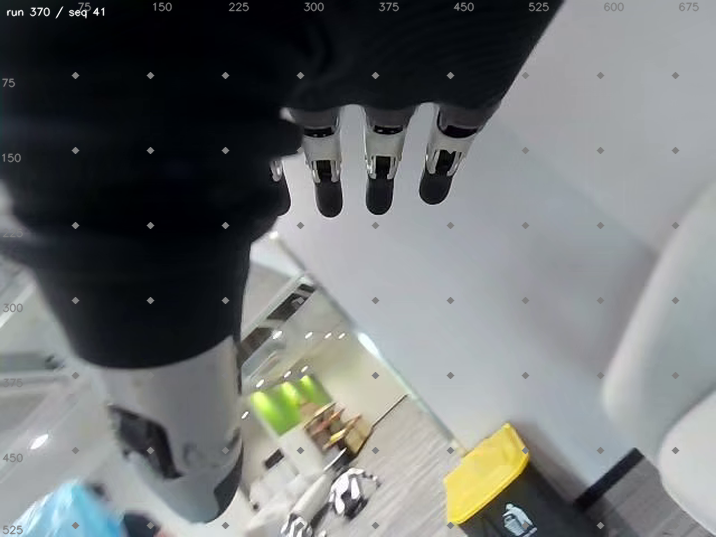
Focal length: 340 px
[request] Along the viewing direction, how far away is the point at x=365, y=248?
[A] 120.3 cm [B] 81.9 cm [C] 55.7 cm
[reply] [A] 120.3 cm
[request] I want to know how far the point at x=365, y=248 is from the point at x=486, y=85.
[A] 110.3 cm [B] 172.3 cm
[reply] [A] 110.3 cm
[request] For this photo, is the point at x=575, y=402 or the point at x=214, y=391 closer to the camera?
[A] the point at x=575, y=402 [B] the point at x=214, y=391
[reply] [B] the point at x=214, y=391
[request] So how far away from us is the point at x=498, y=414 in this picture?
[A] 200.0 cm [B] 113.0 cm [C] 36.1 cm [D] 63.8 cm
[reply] [B] 113.0 cm
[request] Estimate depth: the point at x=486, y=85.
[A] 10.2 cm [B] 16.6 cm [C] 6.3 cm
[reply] [A] 10.2 cm
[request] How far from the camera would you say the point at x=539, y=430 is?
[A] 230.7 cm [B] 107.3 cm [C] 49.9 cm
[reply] [B] 107.3 cm
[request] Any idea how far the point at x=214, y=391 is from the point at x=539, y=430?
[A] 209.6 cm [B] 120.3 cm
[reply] [B] 120.3 cm
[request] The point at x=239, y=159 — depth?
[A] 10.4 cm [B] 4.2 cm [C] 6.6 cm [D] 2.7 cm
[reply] [C] 6.6 cm
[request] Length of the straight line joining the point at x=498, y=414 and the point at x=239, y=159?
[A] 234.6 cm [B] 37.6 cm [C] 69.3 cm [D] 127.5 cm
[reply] [D] 127.5 cm
